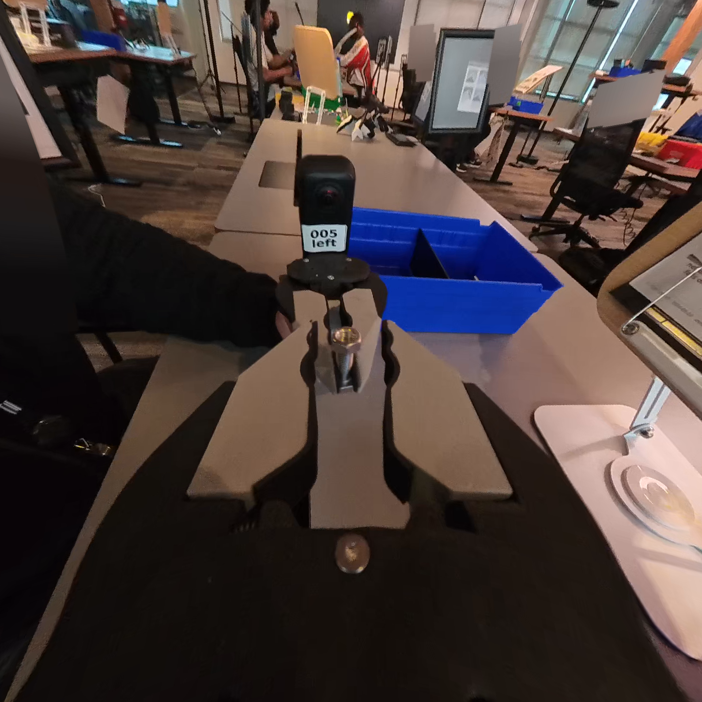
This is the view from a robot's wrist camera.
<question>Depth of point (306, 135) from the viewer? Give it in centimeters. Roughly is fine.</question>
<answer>It's about 127 centimeters away.</answer>
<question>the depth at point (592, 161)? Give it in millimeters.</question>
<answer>Its depth is about 2224 millimeters.</answer>
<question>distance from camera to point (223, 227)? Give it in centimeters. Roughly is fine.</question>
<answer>61 centimeters, roughly.</answer>
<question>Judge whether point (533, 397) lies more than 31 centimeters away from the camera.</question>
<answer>yes</answer>
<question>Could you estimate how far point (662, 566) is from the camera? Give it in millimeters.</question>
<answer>Roughly 263 millimeters.</answer>
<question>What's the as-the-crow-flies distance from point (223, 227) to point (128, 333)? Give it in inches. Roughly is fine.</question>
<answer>43 inches</answer>
